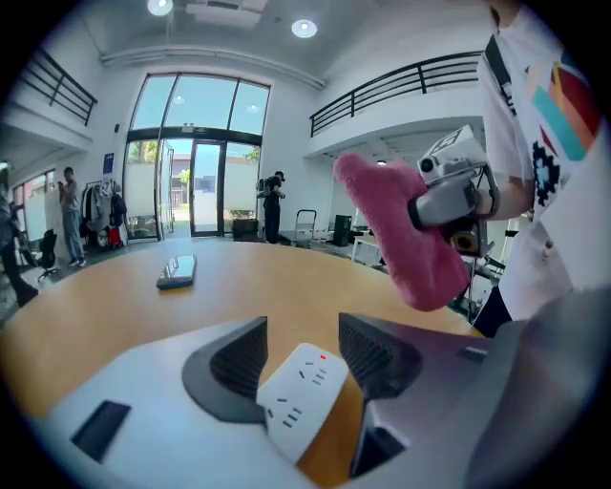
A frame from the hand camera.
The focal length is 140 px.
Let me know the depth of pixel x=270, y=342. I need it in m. 0.161
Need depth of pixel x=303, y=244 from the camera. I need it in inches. 136.0
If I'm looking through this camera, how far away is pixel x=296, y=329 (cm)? 18.6
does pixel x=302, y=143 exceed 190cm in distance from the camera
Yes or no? yes
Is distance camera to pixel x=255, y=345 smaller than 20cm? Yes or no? yes
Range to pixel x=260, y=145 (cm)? 339.2
